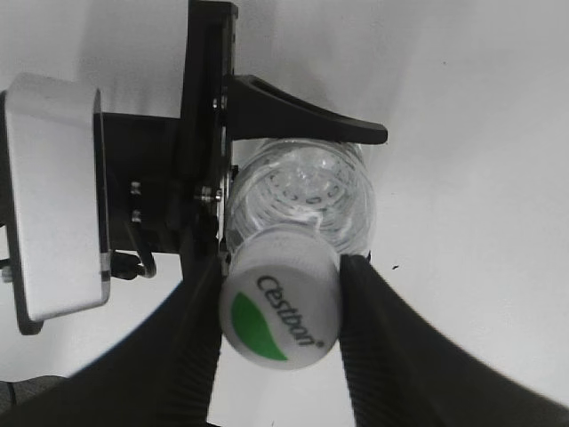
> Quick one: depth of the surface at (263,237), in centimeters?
11.7
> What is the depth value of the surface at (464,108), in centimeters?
24.7
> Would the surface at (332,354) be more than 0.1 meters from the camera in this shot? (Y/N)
Y
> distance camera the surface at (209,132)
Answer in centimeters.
19.2
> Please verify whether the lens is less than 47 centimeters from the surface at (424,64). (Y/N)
Y
